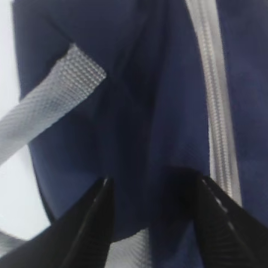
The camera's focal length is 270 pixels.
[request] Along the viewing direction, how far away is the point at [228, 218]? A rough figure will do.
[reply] 83 mm.
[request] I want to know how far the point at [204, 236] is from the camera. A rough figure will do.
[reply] 103 mm.
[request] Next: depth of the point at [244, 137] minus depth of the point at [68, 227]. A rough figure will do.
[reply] 52 mm.
